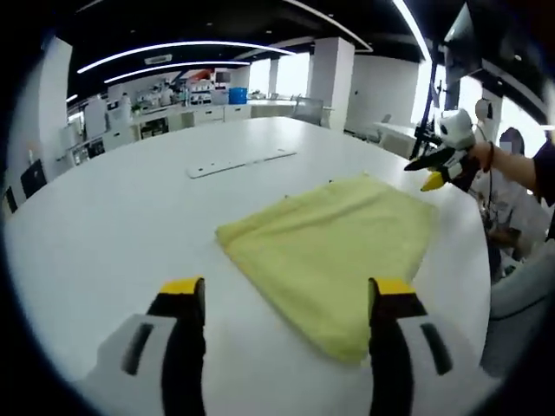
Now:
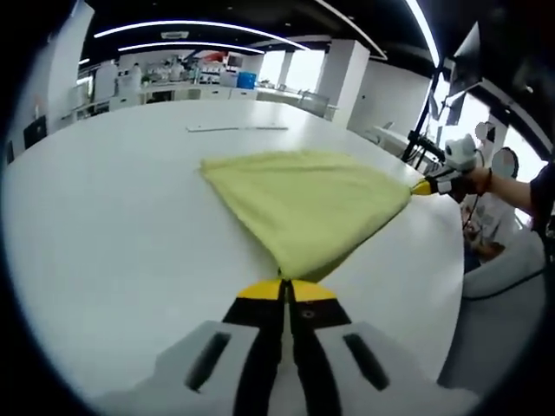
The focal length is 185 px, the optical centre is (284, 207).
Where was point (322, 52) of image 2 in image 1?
[307, 54]
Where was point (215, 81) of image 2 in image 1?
[206, 99]
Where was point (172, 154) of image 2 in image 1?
[179, 217]
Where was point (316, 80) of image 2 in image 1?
[306, 83]
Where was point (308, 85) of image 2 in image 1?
[299, 90]
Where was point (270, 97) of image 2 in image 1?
[264, 110]
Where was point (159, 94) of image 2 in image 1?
[152, 122]
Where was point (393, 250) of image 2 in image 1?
[431, 293]
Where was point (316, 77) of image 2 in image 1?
[305, 81]
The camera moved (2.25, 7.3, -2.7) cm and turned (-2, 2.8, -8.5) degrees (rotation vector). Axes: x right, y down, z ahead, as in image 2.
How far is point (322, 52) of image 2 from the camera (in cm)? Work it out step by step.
Same point in image 1: (307, 54)
Lens distortion: too large to triangulate
Depth by eye ≈ 373.1 cm
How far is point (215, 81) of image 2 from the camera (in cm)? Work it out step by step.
Same point in image 1: (206, 99)
Lens distortion: too large to triangulate
Depth by eye ≈ 432.5 cm
